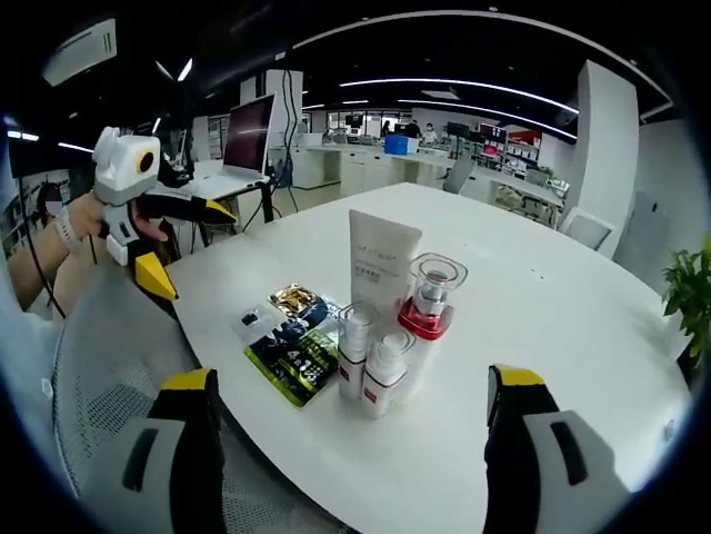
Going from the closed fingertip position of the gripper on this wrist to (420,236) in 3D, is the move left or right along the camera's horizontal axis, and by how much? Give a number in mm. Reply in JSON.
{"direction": "right", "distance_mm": 34}

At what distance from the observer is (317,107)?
4761 millimetres

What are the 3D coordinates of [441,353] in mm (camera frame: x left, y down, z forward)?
(-117, 114, 280)

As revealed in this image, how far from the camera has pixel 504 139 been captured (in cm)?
330.8

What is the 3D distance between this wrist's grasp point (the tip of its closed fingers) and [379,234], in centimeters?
8.9

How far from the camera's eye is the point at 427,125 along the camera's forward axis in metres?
4.750

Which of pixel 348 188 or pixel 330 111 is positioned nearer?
pixel 348 188

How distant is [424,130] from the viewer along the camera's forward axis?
15.975ft

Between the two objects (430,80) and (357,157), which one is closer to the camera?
(357,157)

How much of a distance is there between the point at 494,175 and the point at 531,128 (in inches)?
152.58

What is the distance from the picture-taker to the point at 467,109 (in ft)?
14.199

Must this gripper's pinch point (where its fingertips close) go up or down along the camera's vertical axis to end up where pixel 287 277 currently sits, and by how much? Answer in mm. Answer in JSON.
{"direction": "up", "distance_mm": 36}

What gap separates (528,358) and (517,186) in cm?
222.1

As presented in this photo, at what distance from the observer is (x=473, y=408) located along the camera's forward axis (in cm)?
20.6

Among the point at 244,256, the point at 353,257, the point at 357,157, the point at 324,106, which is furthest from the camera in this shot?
the point at 324,106

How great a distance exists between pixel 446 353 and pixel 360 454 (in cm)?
17.1

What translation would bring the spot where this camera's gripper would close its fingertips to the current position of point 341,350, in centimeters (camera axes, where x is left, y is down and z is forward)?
(2.1, 1.5, 6.0)

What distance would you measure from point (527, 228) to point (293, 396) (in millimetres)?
929

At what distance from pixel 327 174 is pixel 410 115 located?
3.185 metres

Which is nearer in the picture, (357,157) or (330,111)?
(357,157)

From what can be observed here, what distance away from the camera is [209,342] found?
0.907ft

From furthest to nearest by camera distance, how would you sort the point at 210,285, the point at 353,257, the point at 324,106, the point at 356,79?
the point at 324,106
the point at 356,79
the point at 210,285
the point at 353,257

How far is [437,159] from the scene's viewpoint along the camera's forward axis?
2599 millimetres

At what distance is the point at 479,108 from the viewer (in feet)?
13.432

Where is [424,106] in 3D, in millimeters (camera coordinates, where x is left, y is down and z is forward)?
(-1795, -4012, 4660)

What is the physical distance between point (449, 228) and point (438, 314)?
55.1 cm

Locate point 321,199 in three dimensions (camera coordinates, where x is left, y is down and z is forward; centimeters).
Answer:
(43.2, -92.7, 312.3)
